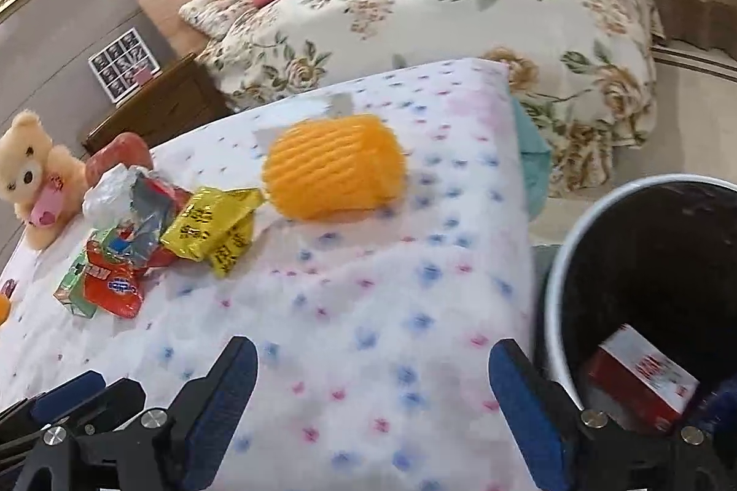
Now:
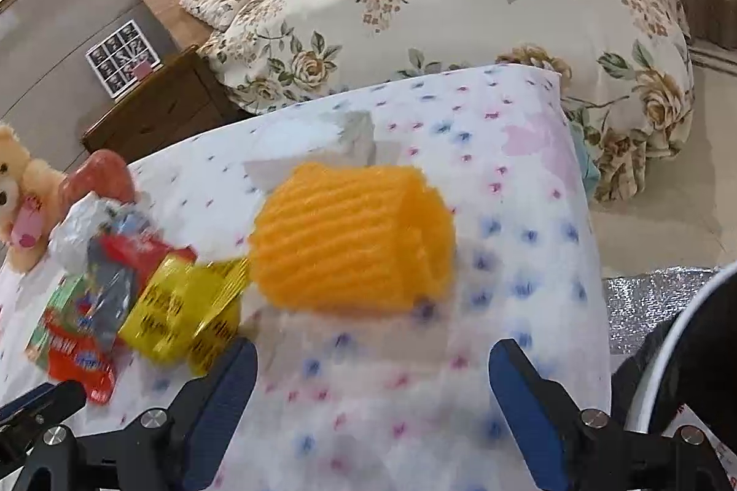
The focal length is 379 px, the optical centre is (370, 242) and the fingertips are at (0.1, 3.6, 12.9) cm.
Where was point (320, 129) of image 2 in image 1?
[311, 106]
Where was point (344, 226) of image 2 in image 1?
[328, 149]
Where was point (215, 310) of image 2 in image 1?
[236, 220]
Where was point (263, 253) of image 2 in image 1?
[272, 172]
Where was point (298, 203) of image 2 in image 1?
[297, 138]
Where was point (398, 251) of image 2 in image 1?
[364, 163]
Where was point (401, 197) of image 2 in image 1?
[365, 128]
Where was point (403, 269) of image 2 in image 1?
[368, 176]
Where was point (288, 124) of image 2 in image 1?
[285, 106]
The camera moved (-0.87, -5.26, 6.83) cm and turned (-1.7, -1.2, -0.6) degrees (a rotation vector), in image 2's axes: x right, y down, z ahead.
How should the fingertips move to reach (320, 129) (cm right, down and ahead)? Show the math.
In image 1: (311, 106)
Lens distortion: too large to triangulate
Depth: about 23.0 cm
Right of the camera: about -3.1 cm
Down from the camera: about -7.1 cm
From the fingertips = (right, down, depth) - fingertips = (-3.1, -7.1, 23.0) - (0.1, 3.6, 12.9) = (-3.2, -10.7, 10.1) cm
Between the fingers? no
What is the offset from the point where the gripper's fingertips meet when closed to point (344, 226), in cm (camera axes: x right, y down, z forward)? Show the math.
In image 1: (328, 149)
Lens distortion: small
Corrected for the turn = (328, 149) rotated by (1.7, 1.2, 0.6) degrees = (337, 137)
Disparity in y = 137 - 226 = -89 px
Pixels from centre = 137 - 242 = -105 px
Depth = (focal length * move down - pixels from centre * move ahead) / disparity = (379 * (-5.26) - (-105) * 6.83) / (-89) = (-1993.54 - (-717.15)) / (-89) = -1276.39 / (-89) = 14.3 cm
Right of the camera = (x - centre x) * depth / focal length = (344 - 370) * 14.3 / 379 = -1.0 cm
Down from the camera = (y - centre y) * depth / focal length = (226 - 242) * 14.3 / 379 = -0.6 cm
From the fingertips = (right, down, depth) - fingertips = (-1.0, -0.6, 14.3) - (0.1, 3.6, 12.9) = (-1.1, -4.2, 1.4) cm
Between the fingers? no
